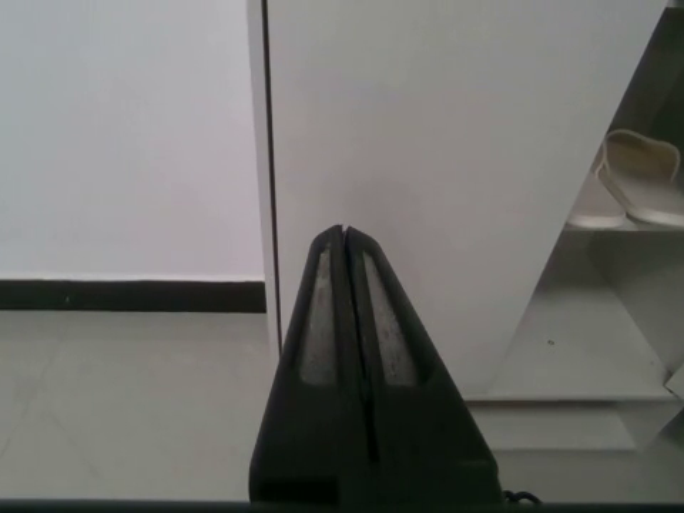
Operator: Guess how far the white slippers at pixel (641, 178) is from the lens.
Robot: ~18.8 inches
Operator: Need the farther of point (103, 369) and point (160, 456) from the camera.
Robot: point (103, 369)
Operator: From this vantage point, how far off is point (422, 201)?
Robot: ~13.2 inches
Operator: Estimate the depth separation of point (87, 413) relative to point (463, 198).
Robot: ~9.8 inches
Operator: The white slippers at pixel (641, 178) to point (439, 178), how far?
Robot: ~10.8 inches
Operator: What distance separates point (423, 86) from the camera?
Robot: ~11.1 inches
